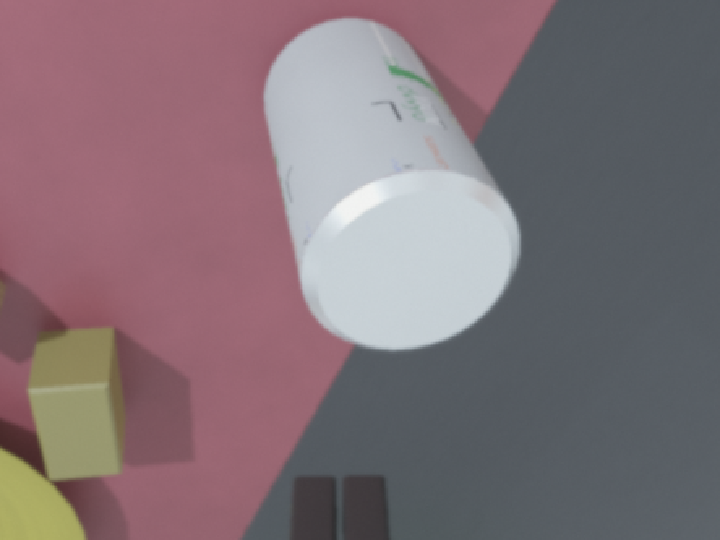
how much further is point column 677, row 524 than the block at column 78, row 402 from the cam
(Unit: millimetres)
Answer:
About 2039mm
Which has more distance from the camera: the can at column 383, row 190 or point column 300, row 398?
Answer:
Point column 300, row 398
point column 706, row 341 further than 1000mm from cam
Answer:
Yes
